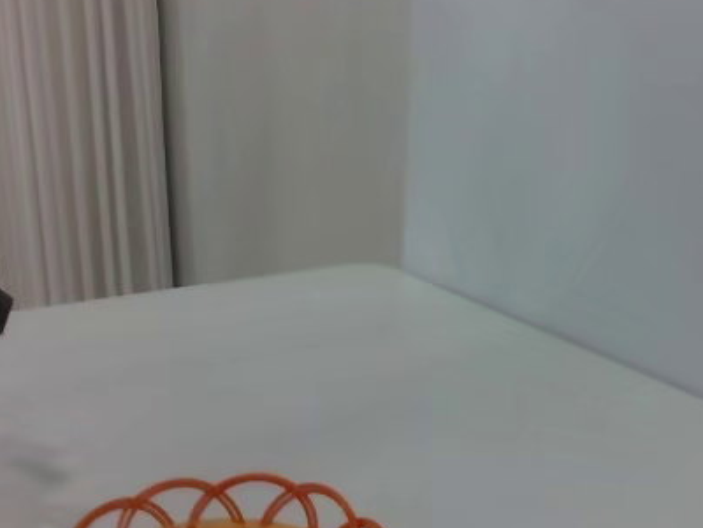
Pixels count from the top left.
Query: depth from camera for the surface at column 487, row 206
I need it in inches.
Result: 32.0 inches
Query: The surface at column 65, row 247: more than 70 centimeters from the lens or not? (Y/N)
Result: Y
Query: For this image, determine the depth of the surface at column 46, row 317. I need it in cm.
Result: 80.0 centimeters
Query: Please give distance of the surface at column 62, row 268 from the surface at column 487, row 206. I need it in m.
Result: 0.999 meters
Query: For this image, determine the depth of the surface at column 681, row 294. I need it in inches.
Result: 25.2 inches
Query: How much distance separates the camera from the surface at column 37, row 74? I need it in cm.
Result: 155.0 centimeters
